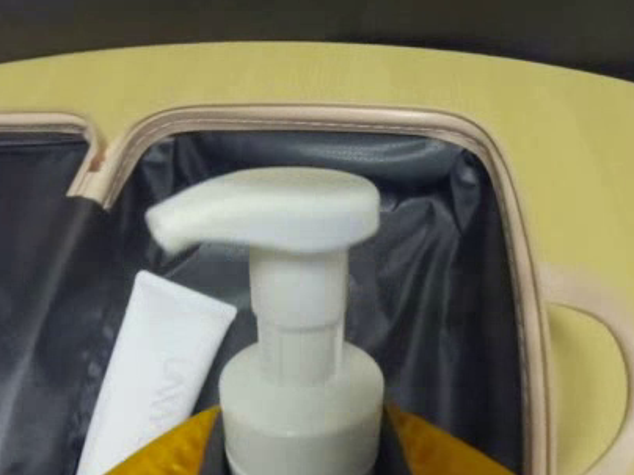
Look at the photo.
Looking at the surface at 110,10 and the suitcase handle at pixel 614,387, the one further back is the surface at 110,10.
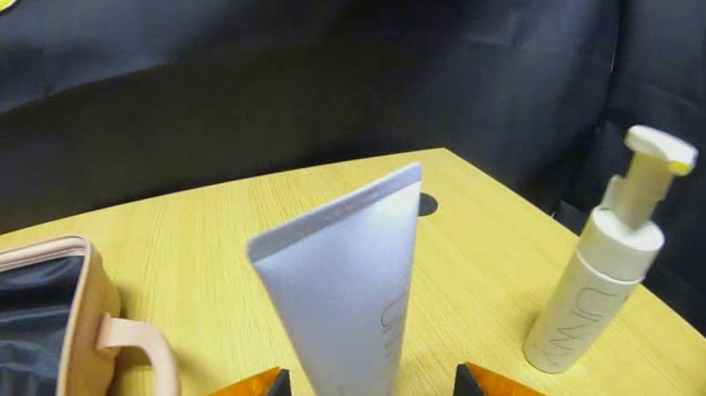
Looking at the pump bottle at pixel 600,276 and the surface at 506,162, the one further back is the surface at 506,162.
